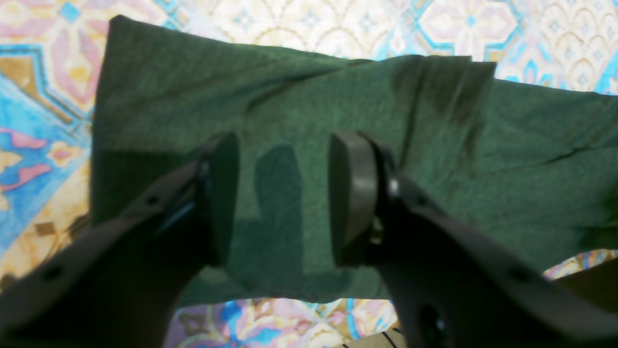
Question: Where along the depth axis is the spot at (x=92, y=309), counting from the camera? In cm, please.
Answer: Around 5.7 cm.

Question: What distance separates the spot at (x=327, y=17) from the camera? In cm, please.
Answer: 19.0 cm from the camera.

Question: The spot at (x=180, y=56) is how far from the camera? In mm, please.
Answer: Roughly 155 mm from the viewpoint.

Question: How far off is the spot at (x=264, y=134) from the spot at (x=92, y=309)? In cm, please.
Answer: Around 12.2 cm.

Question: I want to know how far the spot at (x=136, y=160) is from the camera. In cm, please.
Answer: About 15.1 cm from the camera.

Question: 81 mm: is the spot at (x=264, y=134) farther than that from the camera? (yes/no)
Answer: yes

